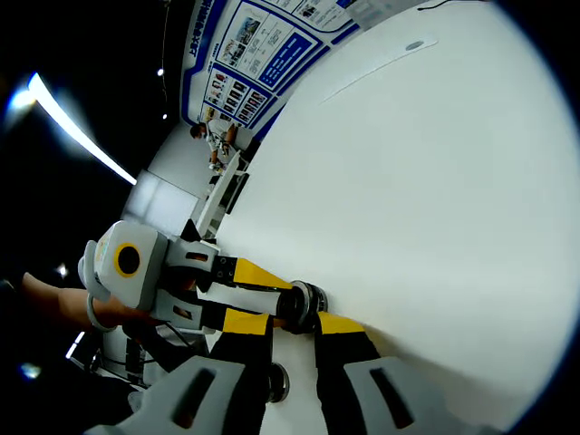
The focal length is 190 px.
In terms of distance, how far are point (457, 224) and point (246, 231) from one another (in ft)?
1.131

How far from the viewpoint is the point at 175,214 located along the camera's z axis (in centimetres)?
385.6

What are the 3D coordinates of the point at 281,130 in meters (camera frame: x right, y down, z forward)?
(-0.039, -0.299, 0.563)

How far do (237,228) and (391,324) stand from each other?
15.81 inches

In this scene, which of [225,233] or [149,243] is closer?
[149,243]

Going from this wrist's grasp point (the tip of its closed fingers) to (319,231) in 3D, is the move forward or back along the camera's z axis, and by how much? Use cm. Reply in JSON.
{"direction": "forward", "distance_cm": 5.8}

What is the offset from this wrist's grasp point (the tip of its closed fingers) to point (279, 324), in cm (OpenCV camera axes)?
(-1.4, 1.3, 0.3)

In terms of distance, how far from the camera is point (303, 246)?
0.641ft

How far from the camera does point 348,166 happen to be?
0.190 metres

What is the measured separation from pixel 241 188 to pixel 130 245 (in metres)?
0.516

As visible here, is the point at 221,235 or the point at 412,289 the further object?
the point at 221,235

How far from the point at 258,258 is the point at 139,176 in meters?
4.968

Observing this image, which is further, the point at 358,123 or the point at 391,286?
the point at 358,123

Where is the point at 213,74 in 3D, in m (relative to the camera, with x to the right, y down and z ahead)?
(-1.224, -2.284, 2.073)

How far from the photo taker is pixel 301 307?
0.417 feet

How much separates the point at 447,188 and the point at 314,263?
0.411 ft

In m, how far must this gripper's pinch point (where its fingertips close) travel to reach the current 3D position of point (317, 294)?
0.018

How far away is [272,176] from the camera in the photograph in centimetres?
39.7

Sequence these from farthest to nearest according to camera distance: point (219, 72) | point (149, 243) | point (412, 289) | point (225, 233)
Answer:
point (219, 72) → point (225, 233) → point (149, 243) → point (412, 289)

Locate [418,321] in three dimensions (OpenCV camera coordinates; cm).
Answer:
(6.6, 5.1, 7.6)

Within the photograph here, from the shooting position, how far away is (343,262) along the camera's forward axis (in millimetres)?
141

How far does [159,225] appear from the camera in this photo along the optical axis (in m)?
3.652

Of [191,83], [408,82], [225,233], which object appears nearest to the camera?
[408,82]

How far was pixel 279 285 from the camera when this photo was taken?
5.41 inches

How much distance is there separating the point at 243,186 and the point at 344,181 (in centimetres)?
48.8

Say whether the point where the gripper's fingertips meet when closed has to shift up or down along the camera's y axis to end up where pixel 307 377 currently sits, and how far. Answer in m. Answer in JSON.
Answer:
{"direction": "down", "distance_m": 0.053}

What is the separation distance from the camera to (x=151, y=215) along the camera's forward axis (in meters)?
3.575
